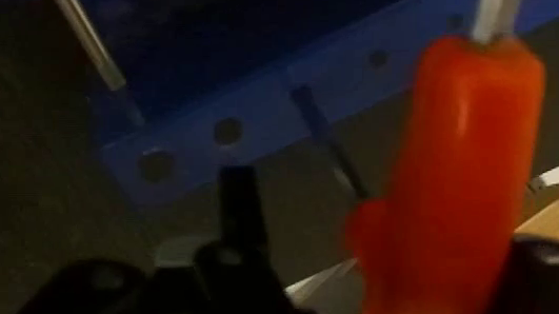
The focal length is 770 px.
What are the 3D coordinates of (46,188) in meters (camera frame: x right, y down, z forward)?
(-0.085, 0.011, 0.274)

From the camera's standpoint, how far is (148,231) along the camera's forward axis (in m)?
0.295

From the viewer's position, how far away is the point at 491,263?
12.9 cm

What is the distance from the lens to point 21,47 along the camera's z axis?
0.246 m

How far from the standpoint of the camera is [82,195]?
279 mm

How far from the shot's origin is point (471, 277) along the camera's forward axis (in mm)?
130

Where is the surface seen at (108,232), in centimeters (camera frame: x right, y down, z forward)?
(-6.6, 2.9, 29.0)

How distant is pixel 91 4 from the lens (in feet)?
0.788

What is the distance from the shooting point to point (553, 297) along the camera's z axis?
110mm

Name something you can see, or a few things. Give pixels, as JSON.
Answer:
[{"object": "dark blue holder", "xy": [274, 106]}]

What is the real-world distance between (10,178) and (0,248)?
0.101ft

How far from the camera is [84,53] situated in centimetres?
25.2
